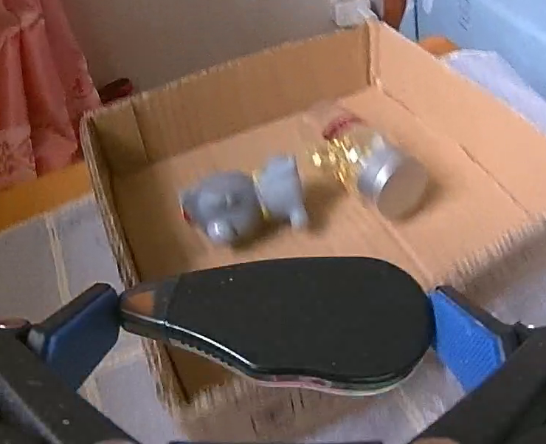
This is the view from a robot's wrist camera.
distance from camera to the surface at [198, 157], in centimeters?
Estimated at 41 centimeters.

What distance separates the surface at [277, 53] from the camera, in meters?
That's 0.40 meters.

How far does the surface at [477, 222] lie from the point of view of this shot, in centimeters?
Close to 33 centimeters.

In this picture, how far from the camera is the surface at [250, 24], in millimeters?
Depth: 1124 millimeters.

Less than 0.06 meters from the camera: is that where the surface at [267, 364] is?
no

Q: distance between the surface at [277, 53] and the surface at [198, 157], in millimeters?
Estimated: 99 millimeters.

